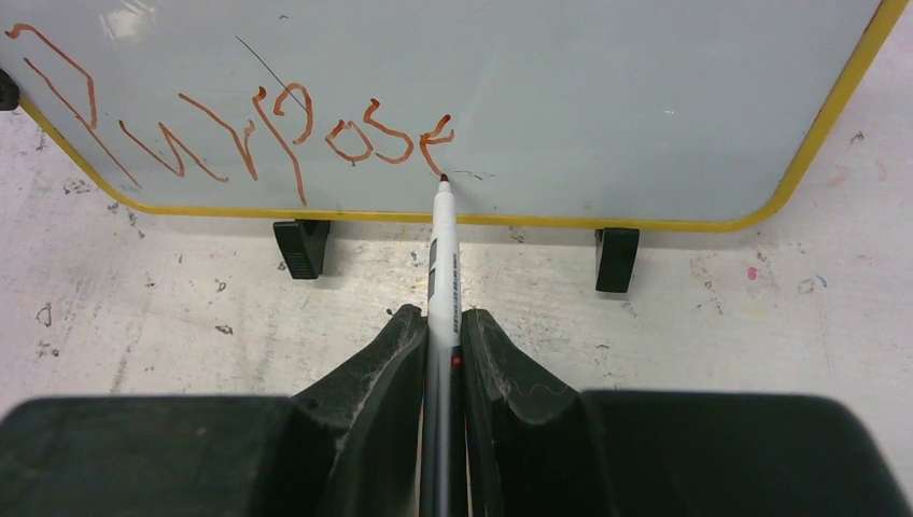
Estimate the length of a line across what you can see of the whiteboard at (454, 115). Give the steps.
True size: about 29.5 cm
Edge pixels: (30, 115), (838, 115)
Size in the image = 838 - 30 = 808 px
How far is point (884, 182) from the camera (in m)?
0.188
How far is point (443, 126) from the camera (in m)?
0.166
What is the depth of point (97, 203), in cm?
28.1
